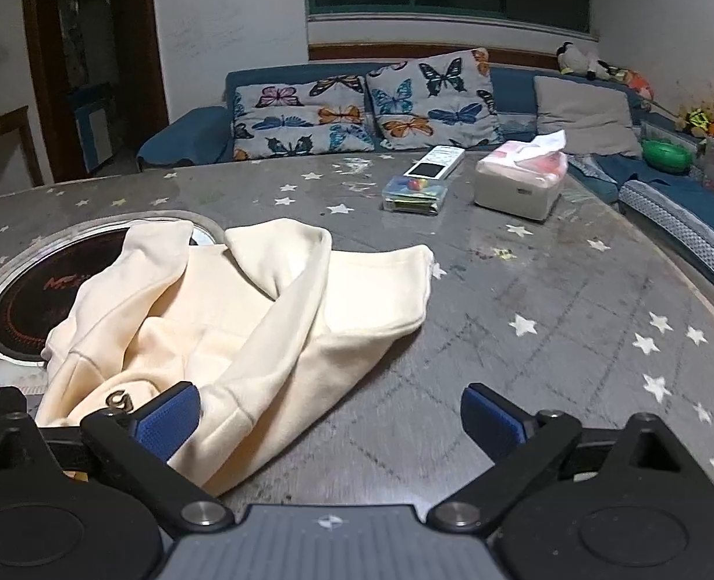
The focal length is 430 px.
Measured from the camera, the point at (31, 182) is 2.14 m away.
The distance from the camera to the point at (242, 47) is 1.92 m.
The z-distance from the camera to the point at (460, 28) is 2.34 m.
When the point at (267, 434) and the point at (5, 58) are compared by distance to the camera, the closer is the point at (267, 434).
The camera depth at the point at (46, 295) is 0.35 m.
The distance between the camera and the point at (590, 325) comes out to 0.29 m.
